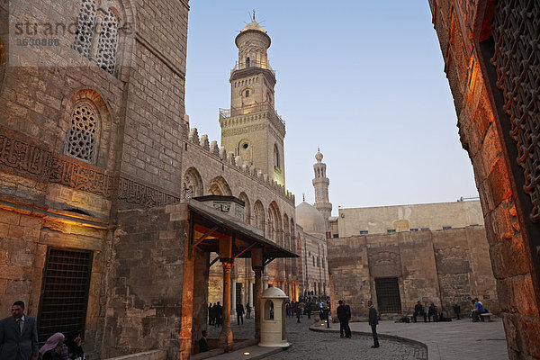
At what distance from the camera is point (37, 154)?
6.05 meters

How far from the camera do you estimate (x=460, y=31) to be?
322 cm

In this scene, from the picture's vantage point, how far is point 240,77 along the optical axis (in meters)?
36.5

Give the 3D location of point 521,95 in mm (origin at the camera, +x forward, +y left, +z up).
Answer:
(2125, -1554, 520)

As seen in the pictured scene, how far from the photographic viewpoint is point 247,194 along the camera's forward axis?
24.7m

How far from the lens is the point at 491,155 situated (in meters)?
2.89

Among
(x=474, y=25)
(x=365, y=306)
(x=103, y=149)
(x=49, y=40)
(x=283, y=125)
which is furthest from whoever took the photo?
(x=283, y=125)

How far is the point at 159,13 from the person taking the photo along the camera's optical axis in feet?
32.4

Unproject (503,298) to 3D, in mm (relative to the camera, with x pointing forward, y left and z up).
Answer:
(3082, -2092, -1060)

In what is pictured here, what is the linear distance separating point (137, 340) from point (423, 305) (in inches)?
554

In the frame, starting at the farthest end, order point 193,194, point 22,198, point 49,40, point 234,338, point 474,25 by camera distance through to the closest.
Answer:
point 193,194
point 234,338
point 49,40
point 22,198
point 474,25

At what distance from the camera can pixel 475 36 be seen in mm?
2580

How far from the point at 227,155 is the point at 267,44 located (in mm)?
20343

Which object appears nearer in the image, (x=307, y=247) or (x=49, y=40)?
(x=49, y=40)

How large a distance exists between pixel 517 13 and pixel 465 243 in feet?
55.3

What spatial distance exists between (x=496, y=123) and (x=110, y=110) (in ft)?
25.6

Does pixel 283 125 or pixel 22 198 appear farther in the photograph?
pixel 283 125

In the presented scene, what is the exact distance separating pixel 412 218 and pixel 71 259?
24.9 metres

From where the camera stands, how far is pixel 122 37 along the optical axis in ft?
28.3

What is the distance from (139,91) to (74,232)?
3838 mm

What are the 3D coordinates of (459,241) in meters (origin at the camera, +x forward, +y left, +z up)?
(16.52, -9.10, -2.96)

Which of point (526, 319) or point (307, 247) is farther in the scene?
point (307, 247)

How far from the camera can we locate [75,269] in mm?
6875
